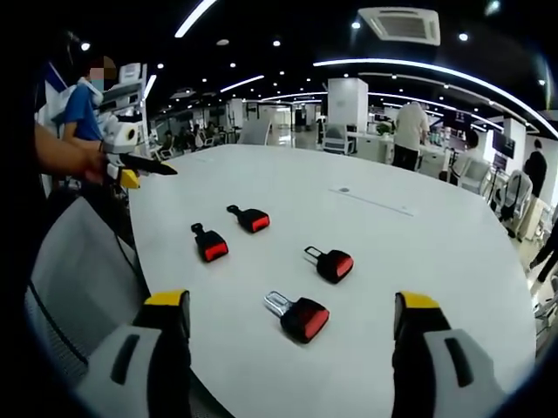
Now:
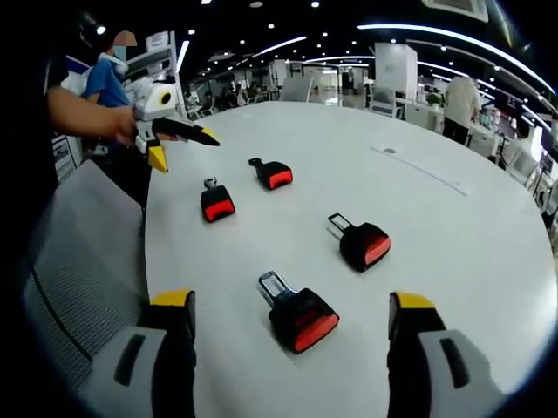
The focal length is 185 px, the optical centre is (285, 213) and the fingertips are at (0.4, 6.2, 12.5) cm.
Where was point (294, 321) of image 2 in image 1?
[300, 317]
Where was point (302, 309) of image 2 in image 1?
[304, 309]
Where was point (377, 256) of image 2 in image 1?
[344, 271]
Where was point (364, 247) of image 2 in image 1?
[334, 267]
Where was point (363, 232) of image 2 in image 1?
[331, 256]
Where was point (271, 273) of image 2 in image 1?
[273, 292]
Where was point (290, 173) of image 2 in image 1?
[268, 218]
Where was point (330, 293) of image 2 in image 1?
[317, 300]
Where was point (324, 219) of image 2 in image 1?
[301, 252]
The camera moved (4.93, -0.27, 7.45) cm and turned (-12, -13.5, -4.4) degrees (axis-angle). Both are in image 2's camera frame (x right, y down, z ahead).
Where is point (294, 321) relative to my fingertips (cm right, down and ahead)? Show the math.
Same point in image 1: (300, 317)
Lens distortion: too large to triangulate
Estimated depth ≈ 12.9 cm
Right of the camera ≈ 0.7 cm
Down from the camera ≈ 8.6 cm
From the fingertips = (right, down, depth) − fingertips = (0.7, 8.6, 12.9) − (0.4, 6.2, 12.5) = (0.3, 2.4, 0.4) cm
Would the fingertips close on that exact spot? no
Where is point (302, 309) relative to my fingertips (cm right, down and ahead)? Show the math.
Same point in image 1: (304, 309)
Lens distortion: too large to triangulate
Estimated depth ≈ 13.5 cm
Right of the camera ≈ 1.3 cm
Down from the camera ≈ 7.8 cm
From the fingertips = (right, down, depth) − fingertips = (1.3, 7.8, 13.5) − (0.4, 6.2, 12.5) = (0.9, 1.6, 1.0) cm
Would the fingertips close on that exact spot? maybe
